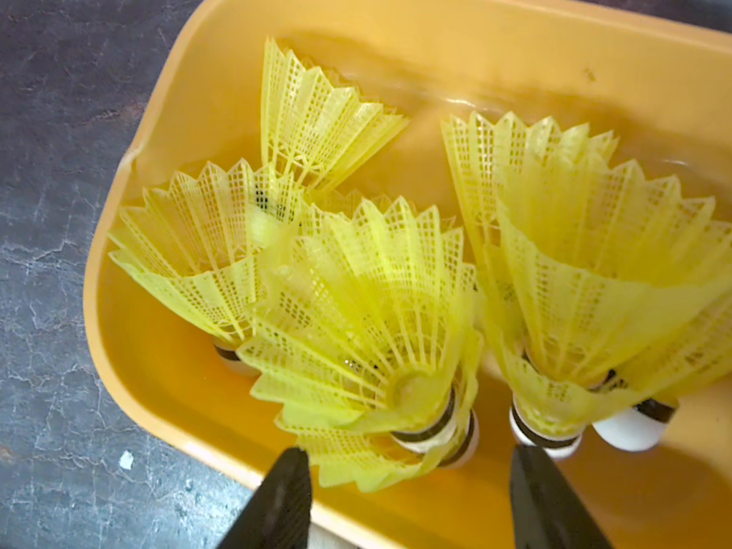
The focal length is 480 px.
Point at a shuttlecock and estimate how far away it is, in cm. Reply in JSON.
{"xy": [324, 130], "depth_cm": 18.2}
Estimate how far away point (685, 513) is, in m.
0.172
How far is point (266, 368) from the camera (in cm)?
13.6
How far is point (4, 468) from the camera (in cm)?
23.3
